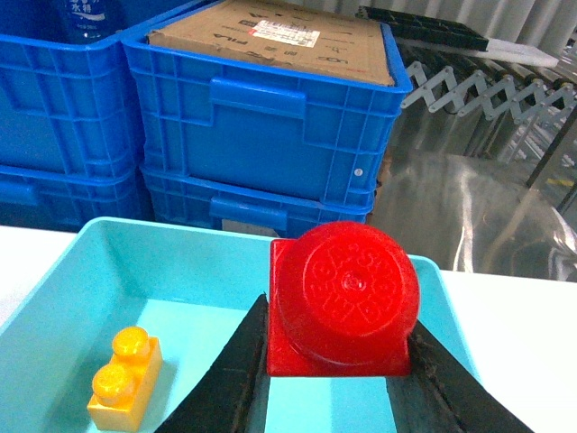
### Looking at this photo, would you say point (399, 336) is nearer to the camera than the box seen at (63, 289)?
yes

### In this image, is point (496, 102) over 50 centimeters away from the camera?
yes

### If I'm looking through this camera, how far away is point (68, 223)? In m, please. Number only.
0.488

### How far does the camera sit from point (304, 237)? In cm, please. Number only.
8.3

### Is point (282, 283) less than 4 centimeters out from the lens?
no

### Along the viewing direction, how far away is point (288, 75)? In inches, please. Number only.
14.8

